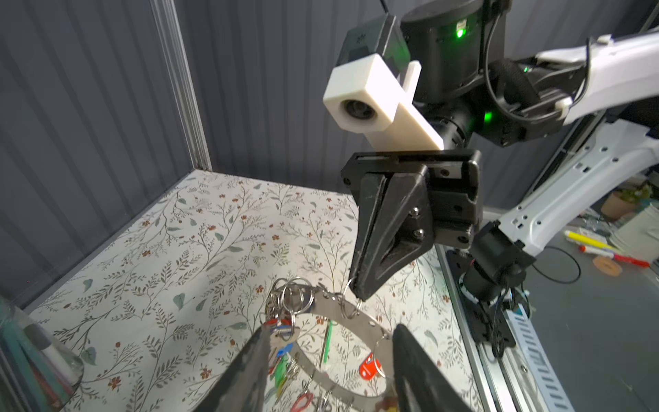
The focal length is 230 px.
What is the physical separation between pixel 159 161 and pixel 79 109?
20.0 centimetres

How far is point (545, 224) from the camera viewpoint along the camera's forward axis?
350 mm

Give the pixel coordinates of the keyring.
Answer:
[356, 318]

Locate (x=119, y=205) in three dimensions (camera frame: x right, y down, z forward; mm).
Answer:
(-475, -2, 521)

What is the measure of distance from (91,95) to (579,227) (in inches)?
48.16

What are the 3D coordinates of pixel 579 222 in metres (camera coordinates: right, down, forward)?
(0.743, 0.047, 0.688)

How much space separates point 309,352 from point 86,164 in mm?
529

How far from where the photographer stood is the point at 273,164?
73.9 cm

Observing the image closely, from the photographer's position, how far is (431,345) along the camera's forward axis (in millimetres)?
389

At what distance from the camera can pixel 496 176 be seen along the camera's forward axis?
66.2cm

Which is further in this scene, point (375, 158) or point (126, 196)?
point (126, 196)

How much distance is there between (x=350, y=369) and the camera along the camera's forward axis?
0.351 metres

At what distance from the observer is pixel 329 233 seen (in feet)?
1.842

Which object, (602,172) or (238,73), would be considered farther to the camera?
(238,73)

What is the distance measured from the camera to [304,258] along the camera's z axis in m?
0.500

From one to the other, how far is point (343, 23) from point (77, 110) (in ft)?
1.771

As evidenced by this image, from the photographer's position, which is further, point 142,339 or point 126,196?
point 126,196

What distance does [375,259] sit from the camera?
0.147 m
